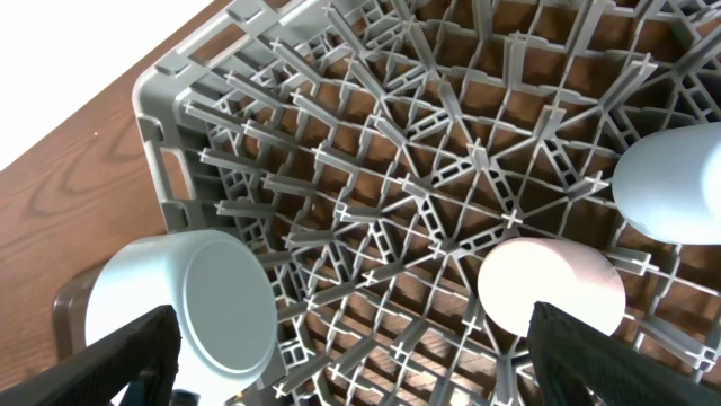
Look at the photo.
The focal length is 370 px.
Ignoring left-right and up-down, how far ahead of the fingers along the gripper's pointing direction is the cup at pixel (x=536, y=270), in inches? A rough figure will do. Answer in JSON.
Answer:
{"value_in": 4}
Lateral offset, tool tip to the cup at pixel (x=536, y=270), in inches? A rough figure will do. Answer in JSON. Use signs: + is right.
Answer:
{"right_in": 4}
